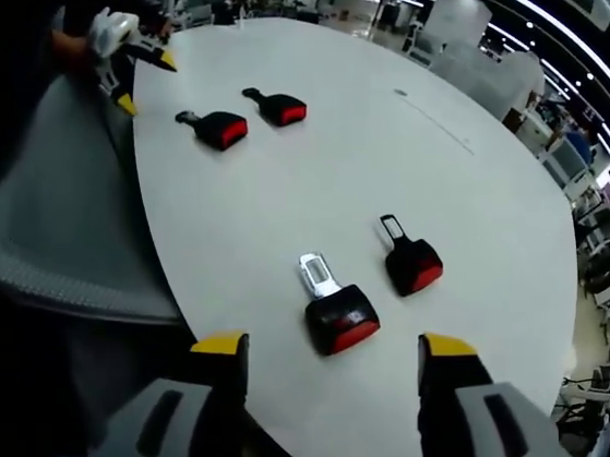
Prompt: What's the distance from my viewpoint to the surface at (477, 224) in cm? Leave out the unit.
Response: 28.0

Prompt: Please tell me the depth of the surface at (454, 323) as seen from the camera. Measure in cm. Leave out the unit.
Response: 19.7

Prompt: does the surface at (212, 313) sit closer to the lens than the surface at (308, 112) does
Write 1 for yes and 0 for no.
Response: 1

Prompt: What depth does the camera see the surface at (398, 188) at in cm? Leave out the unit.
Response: 28.9

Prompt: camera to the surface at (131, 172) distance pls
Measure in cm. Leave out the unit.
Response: 26.4

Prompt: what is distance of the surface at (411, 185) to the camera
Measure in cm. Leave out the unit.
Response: 29.6

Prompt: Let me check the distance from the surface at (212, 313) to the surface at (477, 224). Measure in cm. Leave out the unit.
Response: 36.6

